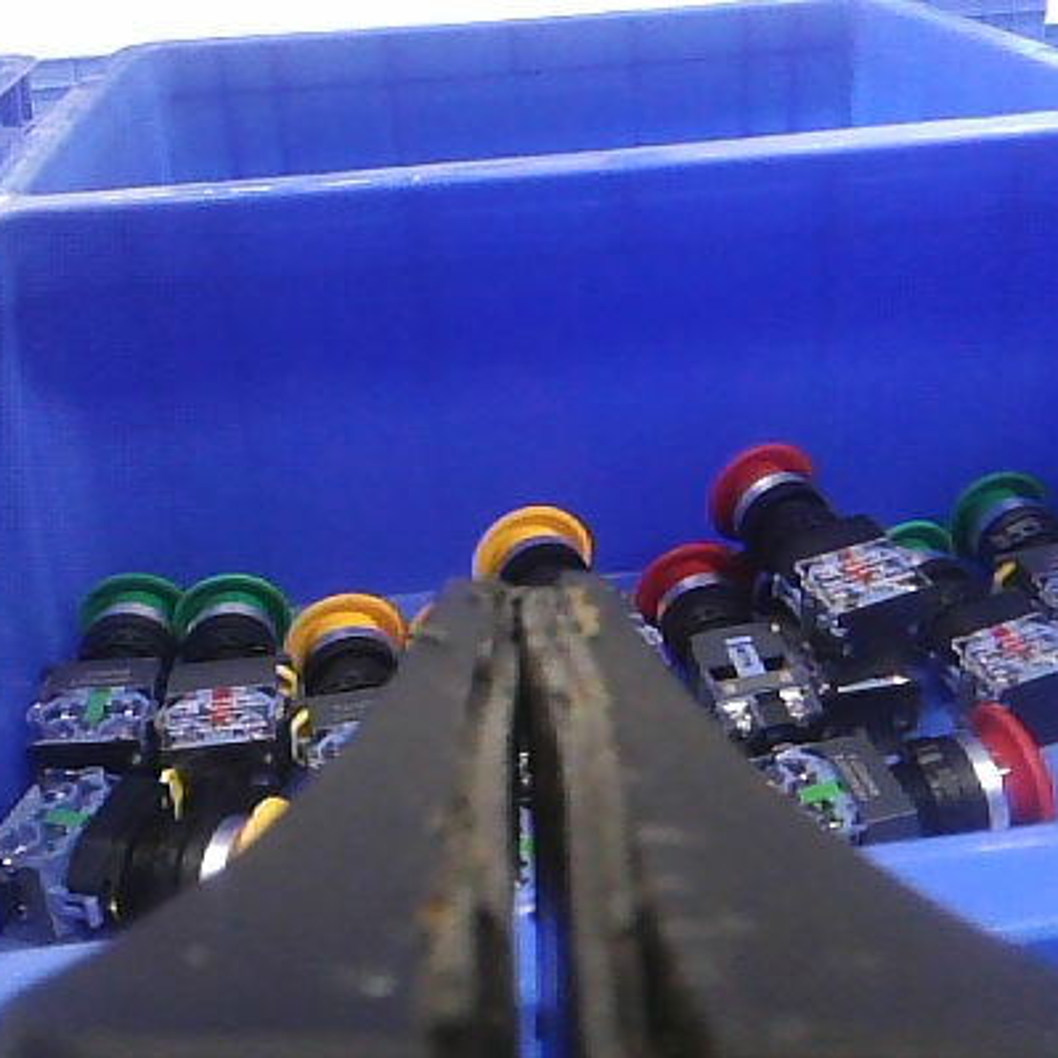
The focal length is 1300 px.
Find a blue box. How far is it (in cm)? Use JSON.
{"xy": [428, 94], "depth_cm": 73.7}
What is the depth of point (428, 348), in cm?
44.0
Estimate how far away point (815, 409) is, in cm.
46.6
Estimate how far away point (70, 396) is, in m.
0.43
